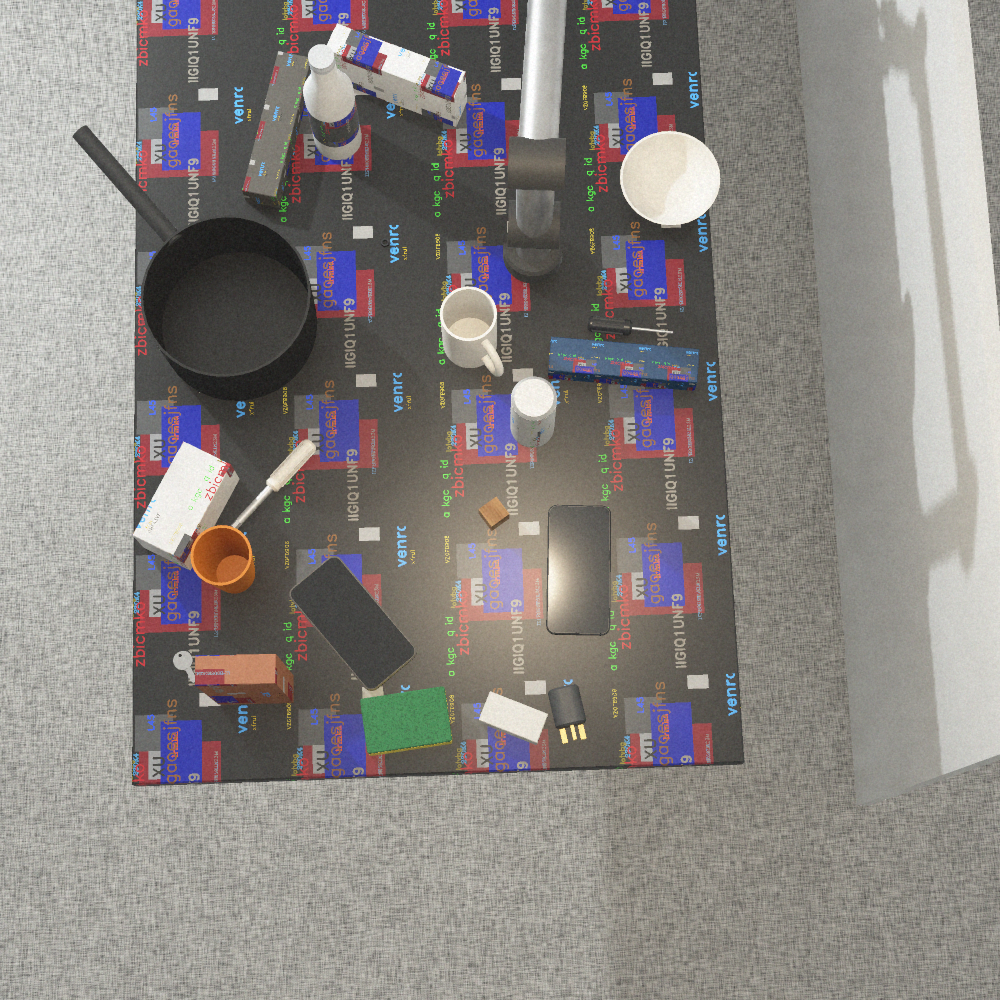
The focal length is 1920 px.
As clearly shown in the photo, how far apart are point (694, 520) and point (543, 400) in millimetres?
254

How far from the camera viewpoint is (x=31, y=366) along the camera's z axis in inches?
125.16

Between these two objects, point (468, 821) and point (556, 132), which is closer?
point (556, 132)

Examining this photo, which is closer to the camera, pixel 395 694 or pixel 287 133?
pixel 395 694

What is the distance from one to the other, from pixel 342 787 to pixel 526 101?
131.9 cm

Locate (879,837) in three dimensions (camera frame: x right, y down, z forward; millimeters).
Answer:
(593, 528, 3008)

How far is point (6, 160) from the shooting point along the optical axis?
10.693 feet

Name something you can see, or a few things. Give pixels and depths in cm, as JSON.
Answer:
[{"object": "bowl", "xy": [670, 178], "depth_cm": 241.1}, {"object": "box", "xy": [186, 504], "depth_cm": 224.7}]

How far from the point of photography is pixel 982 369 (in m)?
2.164

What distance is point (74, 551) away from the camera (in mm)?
3111

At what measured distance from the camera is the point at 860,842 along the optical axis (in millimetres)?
3006

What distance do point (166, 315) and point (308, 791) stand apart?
0.953m

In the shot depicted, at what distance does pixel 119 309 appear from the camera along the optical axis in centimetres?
320.1

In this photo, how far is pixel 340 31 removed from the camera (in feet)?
7.752

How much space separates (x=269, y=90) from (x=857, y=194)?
3.043 ft

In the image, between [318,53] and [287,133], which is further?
[287,133]

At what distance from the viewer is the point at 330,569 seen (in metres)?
2.298

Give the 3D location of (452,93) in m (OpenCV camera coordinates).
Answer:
(-0.058, -0.495, 2.344)
